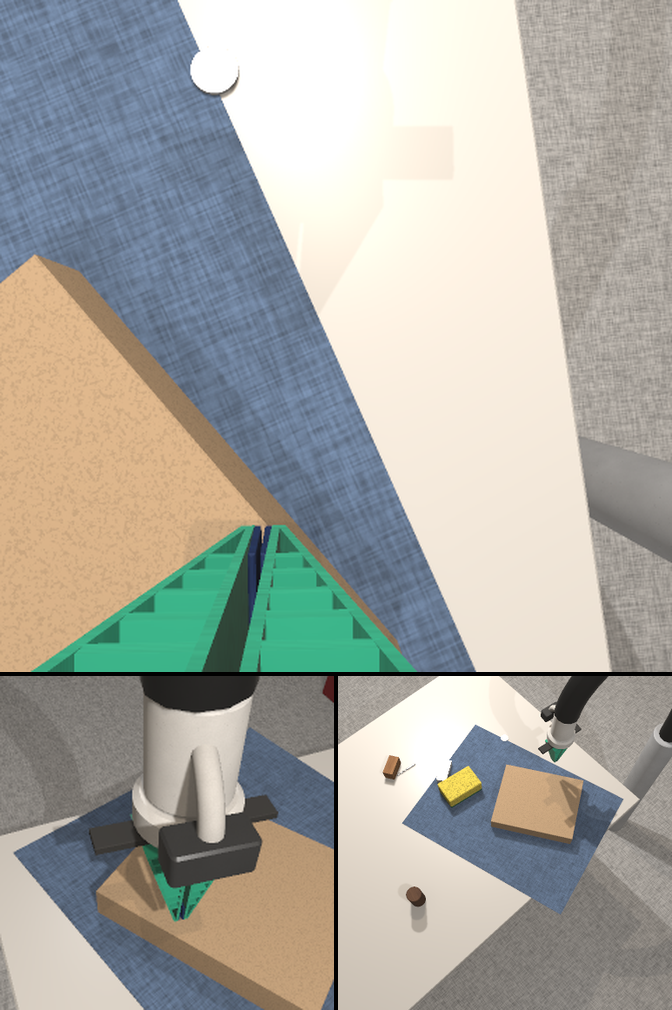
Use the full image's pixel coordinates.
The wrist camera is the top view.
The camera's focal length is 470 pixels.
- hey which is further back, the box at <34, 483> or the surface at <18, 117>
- The surface at <18, 117> is the more distant one.
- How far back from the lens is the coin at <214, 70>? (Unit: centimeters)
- Its depth is about 21.7 centimeters.
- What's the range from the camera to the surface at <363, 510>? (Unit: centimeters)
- I'd say 21.6 centimeters.
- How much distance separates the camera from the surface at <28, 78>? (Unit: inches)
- Estimated at 8.4 inches.
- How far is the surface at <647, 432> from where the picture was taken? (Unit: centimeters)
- The depth is 89.5 centimeters.
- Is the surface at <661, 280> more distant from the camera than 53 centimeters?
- Yes
